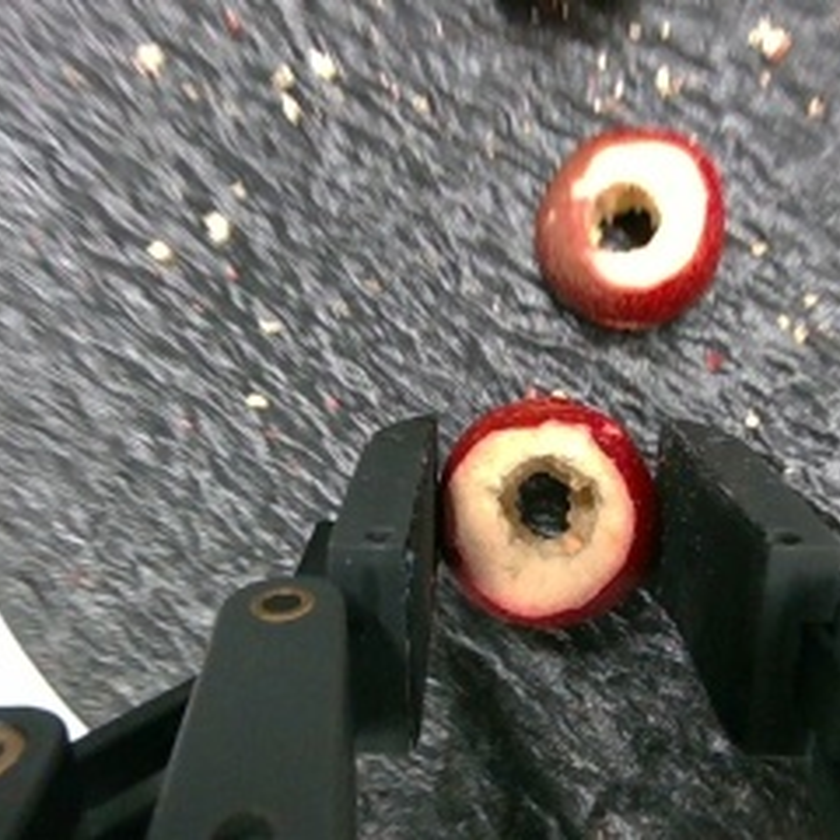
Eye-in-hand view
gripper aperture needed for the cored red fruit at column 579, row 481, in mm?
Answer:
The physical width of the cored red fruit at column 579, row 481 comes out to 25 mm.
